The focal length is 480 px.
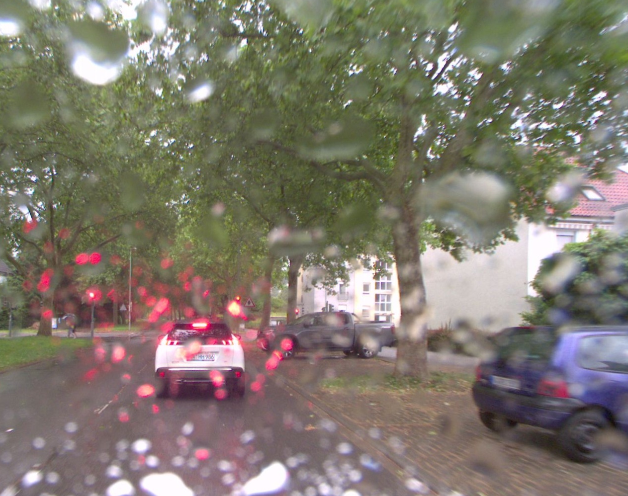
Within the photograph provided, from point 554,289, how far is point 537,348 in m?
15.3

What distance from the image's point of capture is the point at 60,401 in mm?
7917

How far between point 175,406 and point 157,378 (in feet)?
2.23

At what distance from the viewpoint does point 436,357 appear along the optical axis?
62.0ft

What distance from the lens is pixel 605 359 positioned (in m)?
6.82

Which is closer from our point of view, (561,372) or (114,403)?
(561,372)

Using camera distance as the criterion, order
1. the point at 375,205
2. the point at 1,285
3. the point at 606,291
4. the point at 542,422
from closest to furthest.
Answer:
the point at 542,422
the point at 375,205
the point at 606,291
the point at 1,285

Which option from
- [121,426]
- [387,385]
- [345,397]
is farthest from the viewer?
[387,385]

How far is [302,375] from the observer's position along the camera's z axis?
12.8 m

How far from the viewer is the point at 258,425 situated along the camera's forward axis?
8.53 m

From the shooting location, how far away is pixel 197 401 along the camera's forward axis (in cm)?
843

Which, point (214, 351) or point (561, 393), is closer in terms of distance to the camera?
point (561, 393)

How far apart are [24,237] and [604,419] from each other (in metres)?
32.4

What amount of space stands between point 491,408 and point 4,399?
8043mm

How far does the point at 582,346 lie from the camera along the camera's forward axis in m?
5.97

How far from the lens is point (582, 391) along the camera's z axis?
225 inches

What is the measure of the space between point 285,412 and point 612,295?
45.4 feet

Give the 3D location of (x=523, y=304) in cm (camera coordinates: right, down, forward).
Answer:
(1047, 317, 2861)

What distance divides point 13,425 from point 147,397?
109 inches

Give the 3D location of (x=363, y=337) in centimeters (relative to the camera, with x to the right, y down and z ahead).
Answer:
(172, 346, 1943)

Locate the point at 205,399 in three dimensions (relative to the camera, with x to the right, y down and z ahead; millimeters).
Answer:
(-2019, 2746, 8447)

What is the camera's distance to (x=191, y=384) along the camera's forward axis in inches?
333
